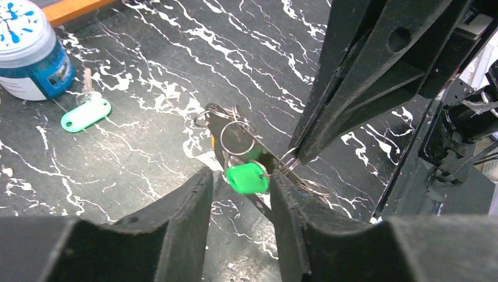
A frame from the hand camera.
To centre the can @ (37, 69) in a zoomed-in view, which direction should the view window pan, right or left?
left

Asked to hand over the right-hand one of the two as seen in the picture, which would you give, the green key @ (248, 183) or the can @ (37, 69)?
the green key

If a banner gradually covered the image from the top down, which of the green key @ (248, 183) or the can @ (37, 69) would be hidden first?
the can

